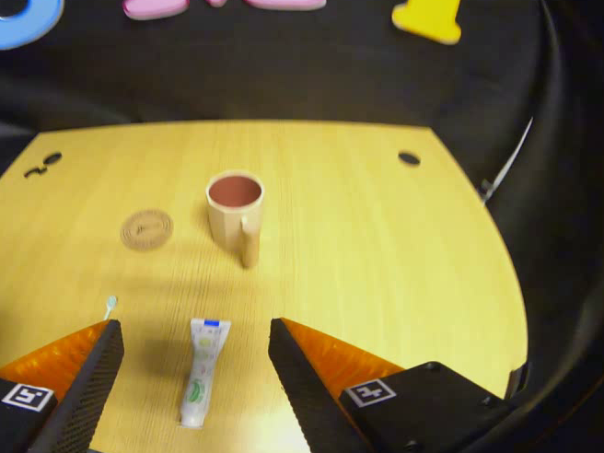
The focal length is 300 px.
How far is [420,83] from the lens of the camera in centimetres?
59.7

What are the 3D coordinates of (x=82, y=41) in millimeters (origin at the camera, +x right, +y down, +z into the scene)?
(-384, -407, 344)

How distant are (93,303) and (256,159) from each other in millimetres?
424

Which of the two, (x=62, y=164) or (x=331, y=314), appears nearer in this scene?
(x=331, y=314)

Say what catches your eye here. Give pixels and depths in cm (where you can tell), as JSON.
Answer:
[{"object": "round coaster", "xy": [145, 228], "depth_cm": 43.9}, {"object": "beige cup", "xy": [236, 206]}, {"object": "wooden desktop", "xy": [355, 286], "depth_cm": 41.7}, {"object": "white toothpaste tube", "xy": [203, 372], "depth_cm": 29.6}]

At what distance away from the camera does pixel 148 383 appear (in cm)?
28.4

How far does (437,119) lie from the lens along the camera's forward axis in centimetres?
70.4

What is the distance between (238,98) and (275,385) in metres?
0.599

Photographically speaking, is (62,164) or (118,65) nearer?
(118,65)

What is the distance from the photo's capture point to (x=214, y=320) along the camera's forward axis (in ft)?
1.153

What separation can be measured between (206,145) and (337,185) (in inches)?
11.66

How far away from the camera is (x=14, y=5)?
0.191m

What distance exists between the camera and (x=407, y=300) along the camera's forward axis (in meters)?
0.410

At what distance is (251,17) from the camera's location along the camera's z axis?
1.324 ft

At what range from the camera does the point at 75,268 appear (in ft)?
1.190

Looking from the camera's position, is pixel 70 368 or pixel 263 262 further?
pixel 263 262

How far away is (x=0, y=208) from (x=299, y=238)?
640 mm

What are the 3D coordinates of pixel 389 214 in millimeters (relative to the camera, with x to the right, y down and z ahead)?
(159, -20, 516)
